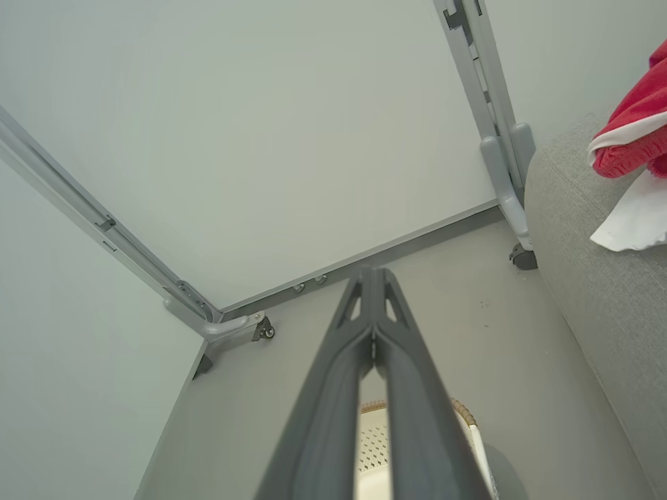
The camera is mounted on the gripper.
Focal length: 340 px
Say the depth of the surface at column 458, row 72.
66.1 cm.

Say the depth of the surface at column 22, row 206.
76.6 cm.

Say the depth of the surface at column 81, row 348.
75.6 cm.

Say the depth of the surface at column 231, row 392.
94.8 cm.

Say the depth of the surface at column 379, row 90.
70.1 cm.

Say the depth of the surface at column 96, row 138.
84.6 cm.

